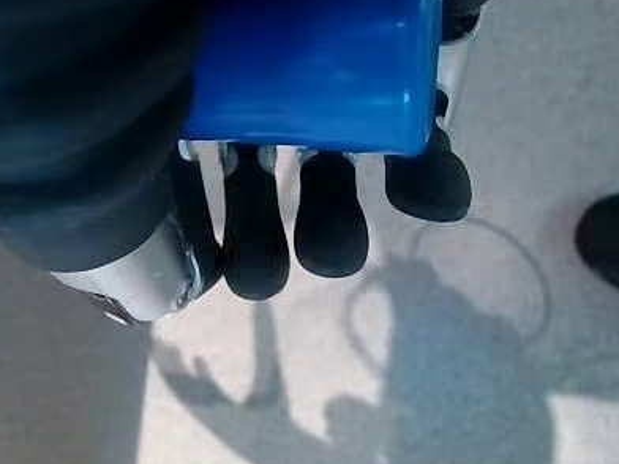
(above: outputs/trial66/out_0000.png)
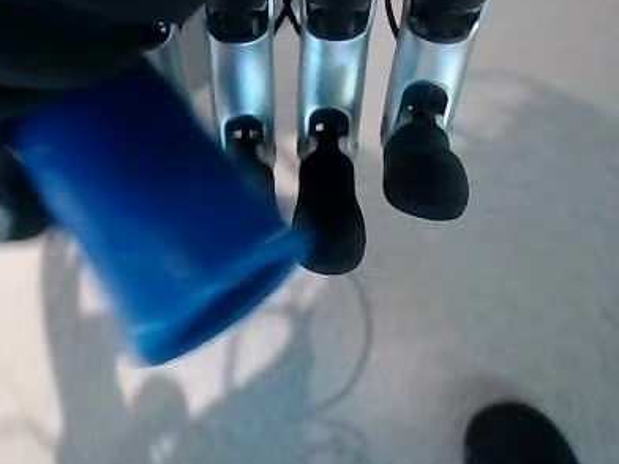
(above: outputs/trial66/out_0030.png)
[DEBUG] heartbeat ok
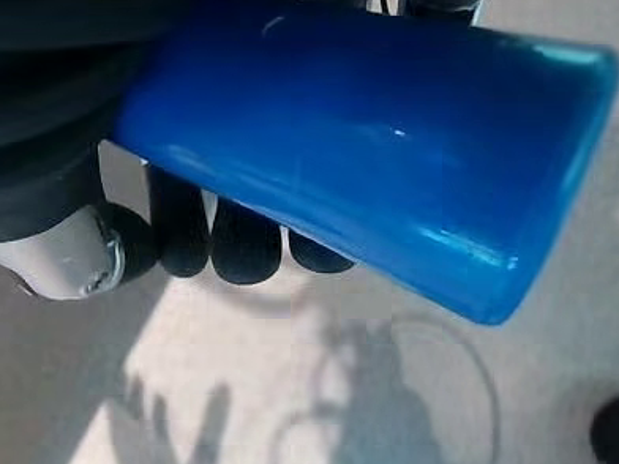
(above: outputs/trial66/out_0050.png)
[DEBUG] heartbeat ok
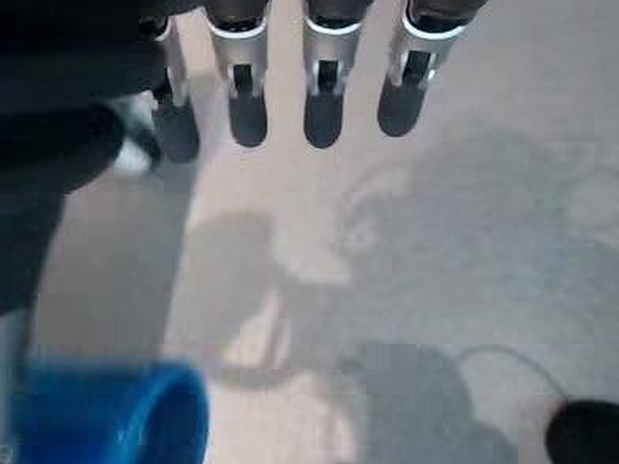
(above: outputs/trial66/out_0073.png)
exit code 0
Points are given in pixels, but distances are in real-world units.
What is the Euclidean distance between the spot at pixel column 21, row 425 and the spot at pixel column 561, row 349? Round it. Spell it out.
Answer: forty centimetres
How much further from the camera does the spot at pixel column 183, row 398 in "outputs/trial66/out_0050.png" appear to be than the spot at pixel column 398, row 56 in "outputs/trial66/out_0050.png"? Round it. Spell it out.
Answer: twenty-seven centimetres
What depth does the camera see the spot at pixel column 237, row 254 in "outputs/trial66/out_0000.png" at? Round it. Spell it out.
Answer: twelve centimetres
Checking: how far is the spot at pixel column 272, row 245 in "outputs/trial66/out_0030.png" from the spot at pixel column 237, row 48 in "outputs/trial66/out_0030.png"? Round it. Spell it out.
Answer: eight centimetres
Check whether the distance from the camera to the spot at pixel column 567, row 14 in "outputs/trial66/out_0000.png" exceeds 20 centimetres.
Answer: yes
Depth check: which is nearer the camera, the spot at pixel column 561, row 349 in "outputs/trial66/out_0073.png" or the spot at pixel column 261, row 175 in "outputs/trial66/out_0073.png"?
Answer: the spot at pixel column 561, row 349 in "outputs/trial66/out_0073.png"
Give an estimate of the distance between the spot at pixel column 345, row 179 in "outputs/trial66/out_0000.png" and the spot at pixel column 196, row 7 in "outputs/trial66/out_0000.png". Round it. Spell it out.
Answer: seven centimetres
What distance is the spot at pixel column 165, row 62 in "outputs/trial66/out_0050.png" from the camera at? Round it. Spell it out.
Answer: seven centimetres
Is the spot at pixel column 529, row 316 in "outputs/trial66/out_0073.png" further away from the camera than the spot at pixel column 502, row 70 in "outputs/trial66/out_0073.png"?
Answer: no
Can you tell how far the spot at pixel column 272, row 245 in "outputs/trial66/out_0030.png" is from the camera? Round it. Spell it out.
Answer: seven centimetres
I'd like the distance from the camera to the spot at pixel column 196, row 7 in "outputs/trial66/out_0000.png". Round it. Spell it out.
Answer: six centimetres
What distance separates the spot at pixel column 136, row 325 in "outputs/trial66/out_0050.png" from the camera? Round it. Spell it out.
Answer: thirty-five centimetres
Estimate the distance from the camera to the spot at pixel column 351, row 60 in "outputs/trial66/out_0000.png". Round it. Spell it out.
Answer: seven centimetres
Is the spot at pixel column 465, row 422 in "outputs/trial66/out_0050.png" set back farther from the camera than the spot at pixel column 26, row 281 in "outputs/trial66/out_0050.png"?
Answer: yes
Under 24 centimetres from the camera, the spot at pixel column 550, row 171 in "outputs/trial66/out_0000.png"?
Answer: no
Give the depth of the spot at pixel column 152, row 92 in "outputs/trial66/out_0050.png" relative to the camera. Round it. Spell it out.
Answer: eight centimetres
